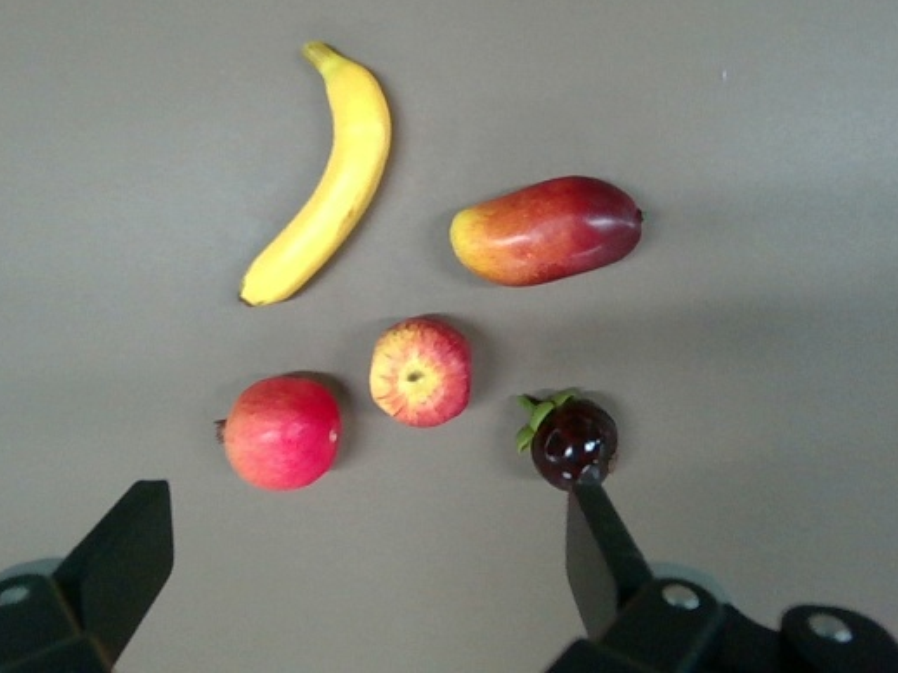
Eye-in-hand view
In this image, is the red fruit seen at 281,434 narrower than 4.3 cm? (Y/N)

N

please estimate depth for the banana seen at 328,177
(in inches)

17.9 in

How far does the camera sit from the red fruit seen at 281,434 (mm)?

437 mm

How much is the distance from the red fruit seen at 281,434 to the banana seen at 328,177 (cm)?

17.2 cm

